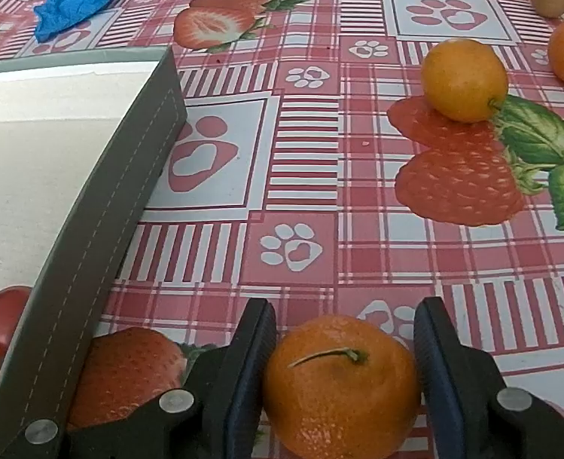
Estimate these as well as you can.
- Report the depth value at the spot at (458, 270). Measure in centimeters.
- I'd say 13.4 centimeters.
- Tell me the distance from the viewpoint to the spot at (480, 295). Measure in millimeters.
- The camera is 128 millimeters from the spot at (480, 295).
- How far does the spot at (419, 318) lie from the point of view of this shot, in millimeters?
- Estimated at 108 millimeters.
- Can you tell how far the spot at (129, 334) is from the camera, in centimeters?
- It's about 13.5 centimeters away.
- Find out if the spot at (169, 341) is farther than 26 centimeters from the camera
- no
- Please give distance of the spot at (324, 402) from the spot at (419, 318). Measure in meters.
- That's roughly 0.034 meters.
